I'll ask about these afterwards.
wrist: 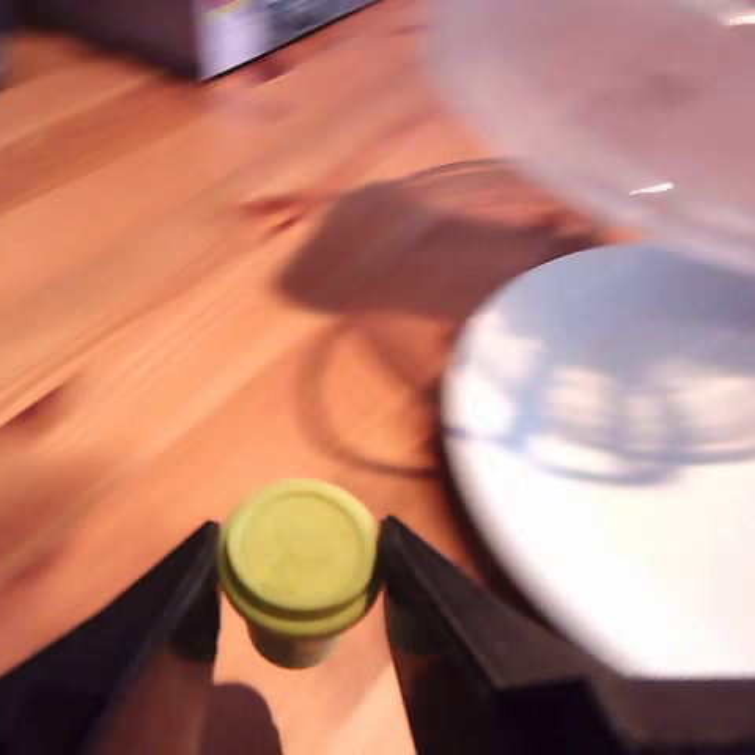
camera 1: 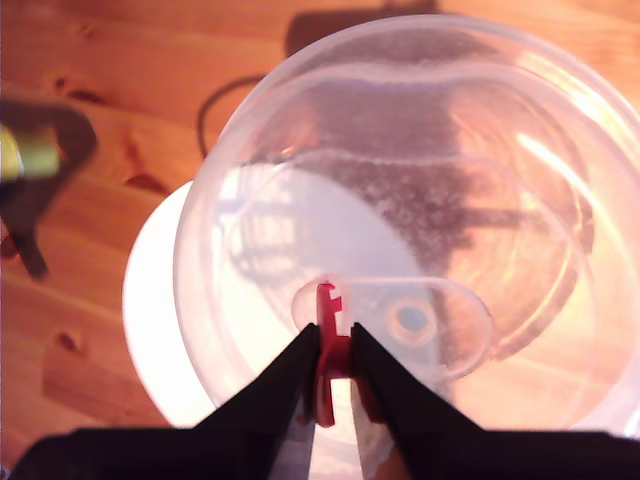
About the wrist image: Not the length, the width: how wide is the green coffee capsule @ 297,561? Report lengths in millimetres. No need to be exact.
28 millimetres
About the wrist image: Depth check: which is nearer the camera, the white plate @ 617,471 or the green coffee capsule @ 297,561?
The green coffee capsule
